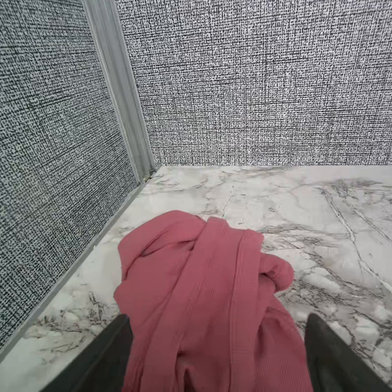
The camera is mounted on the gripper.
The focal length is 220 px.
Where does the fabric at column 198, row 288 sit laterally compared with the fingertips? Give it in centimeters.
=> left 1.2
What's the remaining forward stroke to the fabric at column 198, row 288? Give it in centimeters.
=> 7.3
